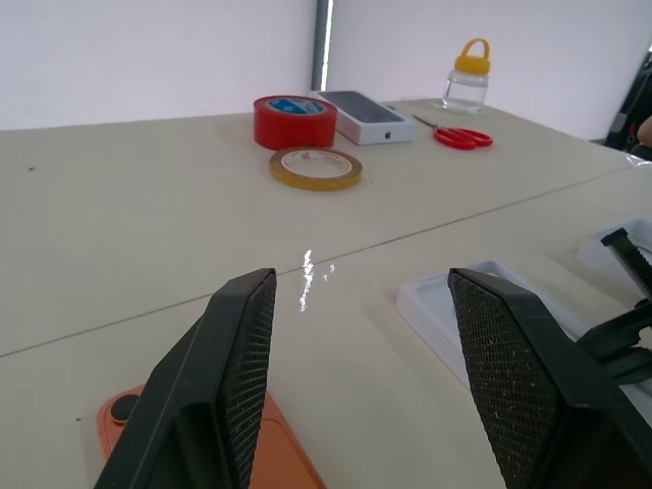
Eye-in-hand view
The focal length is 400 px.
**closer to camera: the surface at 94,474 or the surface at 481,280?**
the surface at 481,280

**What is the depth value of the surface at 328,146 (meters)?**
about 0.528 m

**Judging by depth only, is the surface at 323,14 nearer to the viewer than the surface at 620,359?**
no

